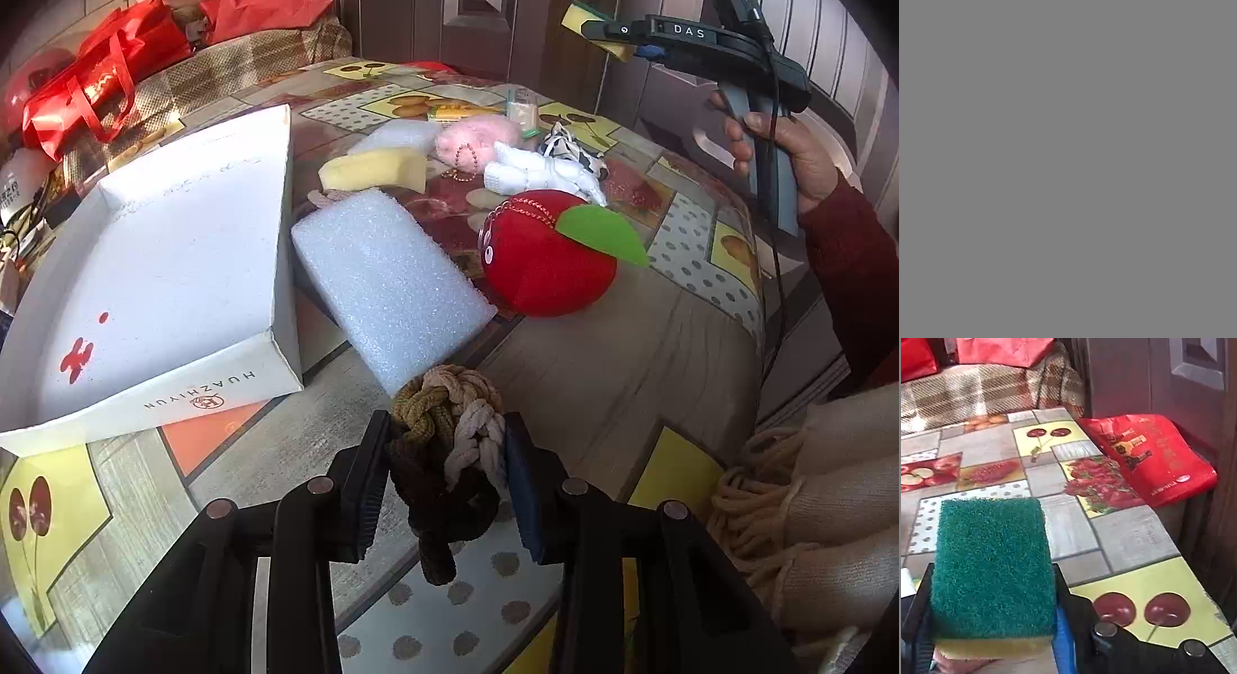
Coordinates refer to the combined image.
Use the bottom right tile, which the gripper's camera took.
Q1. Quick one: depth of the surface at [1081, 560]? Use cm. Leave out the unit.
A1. 29.8

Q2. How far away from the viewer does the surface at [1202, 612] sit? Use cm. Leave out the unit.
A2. 22.8

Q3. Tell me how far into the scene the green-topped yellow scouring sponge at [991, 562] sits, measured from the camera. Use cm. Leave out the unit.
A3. 10.0

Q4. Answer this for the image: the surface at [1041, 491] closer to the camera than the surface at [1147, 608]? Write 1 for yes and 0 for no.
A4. 0

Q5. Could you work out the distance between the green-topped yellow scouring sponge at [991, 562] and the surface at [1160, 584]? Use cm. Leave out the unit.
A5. 20.4

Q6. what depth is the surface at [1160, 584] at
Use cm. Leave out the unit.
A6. 26.4

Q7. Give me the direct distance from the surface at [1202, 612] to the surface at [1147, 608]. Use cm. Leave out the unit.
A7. 4.8

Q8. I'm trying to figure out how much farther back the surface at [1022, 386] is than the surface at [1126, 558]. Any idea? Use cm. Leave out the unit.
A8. 42.7

